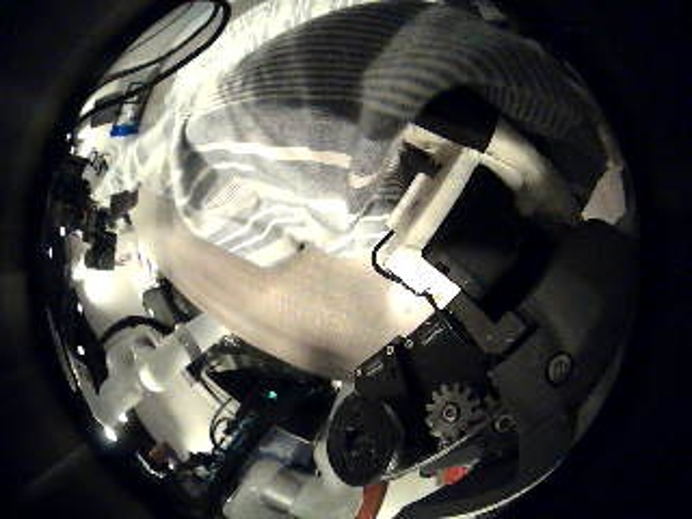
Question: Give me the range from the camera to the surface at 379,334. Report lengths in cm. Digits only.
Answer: 16.2

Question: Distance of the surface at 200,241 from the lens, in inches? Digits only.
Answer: 8.3

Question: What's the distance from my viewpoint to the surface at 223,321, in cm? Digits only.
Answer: 26.6

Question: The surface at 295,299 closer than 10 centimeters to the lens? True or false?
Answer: false

